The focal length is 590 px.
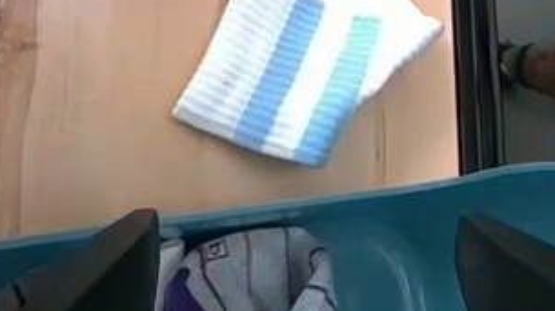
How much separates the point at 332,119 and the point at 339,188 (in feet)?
0.15

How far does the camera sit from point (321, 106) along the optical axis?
270mm

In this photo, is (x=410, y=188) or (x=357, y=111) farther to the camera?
(x=357, y=111)

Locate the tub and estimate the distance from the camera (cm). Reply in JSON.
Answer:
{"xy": [433, 222], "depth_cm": 26.2}

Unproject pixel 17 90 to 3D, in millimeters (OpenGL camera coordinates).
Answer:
(-112, 28, -249)

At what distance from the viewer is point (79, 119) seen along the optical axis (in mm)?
257

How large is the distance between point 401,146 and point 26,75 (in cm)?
19.1

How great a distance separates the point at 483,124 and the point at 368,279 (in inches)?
4.70

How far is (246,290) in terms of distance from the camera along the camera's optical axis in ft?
0.81

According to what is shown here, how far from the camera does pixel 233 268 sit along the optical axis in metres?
0.25

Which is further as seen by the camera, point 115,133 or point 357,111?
point 357,111

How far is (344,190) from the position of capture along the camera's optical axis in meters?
0.30

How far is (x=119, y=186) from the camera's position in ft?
0.86

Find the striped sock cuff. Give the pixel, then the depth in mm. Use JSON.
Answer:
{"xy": [297, 88], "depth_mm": 274}

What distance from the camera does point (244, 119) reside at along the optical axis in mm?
269

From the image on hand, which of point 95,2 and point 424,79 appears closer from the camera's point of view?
point 95,2

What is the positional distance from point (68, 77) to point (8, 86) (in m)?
0.03

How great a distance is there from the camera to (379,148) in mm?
315

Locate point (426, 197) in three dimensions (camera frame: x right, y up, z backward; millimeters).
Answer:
(59, -17, -238)
